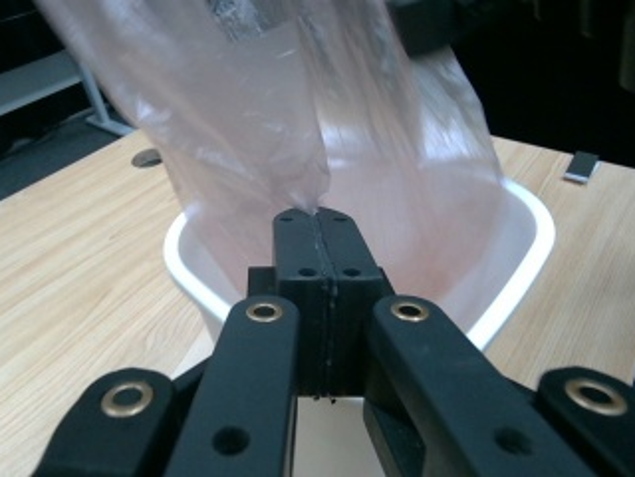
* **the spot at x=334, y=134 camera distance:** 172 mm
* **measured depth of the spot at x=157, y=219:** 435 mm
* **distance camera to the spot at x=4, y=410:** 280 mm
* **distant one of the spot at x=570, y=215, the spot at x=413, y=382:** The spot at x=570, y=215
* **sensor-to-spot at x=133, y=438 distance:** 50 mm
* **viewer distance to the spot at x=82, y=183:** 496 mm
